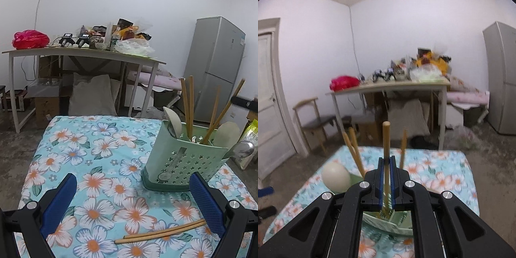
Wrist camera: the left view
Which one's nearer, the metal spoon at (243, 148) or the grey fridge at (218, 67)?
Closer: the metal spoon
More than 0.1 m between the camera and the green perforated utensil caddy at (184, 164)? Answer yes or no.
Yes
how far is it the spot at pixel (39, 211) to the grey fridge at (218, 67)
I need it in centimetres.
About 222.2 cm.
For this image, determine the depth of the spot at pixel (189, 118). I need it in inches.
Roughly 10.6 in.
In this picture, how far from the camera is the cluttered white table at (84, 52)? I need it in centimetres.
Its depth is about 85.0 cm.
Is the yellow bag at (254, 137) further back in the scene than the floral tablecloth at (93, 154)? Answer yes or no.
Yes
